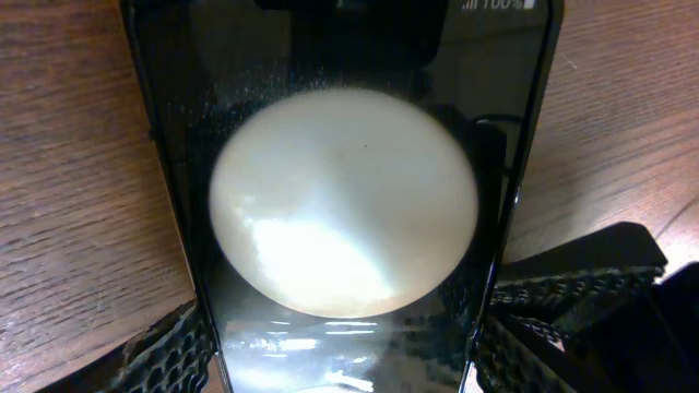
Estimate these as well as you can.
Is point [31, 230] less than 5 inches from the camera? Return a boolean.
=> true
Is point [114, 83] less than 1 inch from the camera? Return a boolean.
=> false
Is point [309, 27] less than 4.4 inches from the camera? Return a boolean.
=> true
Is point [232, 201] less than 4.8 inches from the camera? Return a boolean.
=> true
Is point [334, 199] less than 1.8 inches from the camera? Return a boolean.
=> false
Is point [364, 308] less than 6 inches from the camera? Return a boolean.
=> true
